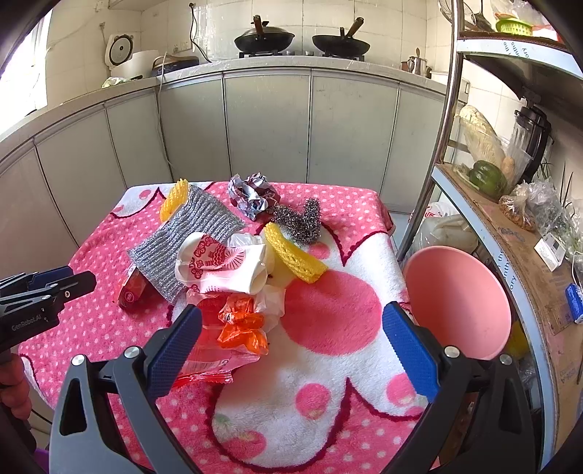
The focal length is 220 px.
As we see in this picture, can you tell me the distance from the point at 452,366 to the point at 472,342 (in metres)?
0.402

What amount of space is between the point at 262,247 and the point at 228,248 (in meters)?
0.040

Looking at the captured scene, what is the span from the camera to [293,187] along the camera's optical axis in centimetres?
38.3

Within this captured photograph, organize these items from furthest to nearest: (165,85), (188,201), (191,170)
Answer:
1. (191,170)
2. (165,85)
3. (188,201)

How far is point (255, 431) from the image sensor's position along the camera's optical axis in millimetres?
129

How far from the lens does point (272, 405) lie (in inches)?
5.81

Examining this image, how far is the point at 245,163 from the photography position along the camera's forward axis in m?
1.071

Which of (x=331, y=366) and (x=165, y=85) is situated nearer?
(x=331, y=366)

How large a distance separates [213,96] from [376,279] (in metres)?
1.035

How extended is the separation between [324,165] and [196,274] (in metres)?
0.978

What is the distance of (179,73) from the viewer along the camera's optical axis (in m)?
0.732

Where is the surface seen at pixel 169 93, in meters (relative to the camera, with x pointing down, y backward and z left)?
(-0.730, -0.805, 0.605)

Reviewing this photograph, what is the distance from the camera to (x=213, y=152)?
3.389ft

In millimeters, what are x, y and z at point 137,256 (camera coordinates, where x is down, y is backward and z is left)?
(17, -213, 178)

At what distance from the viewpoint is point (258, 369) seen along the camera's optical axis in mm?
174

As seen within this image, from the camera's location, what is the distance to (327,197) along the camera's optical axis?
14.58 inches

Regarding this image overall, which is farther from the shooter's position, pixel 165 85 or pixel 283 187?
pixel 165 85

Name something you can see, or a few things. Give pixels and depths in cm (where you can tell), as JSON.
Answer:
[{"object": "pink bin", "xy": [457, 301], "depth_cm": 35.6}, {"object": "steel-wool scrubber", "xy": [302, 221], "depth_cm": 28.8}, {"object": "metal shelf rack", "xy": [499, 257]}]
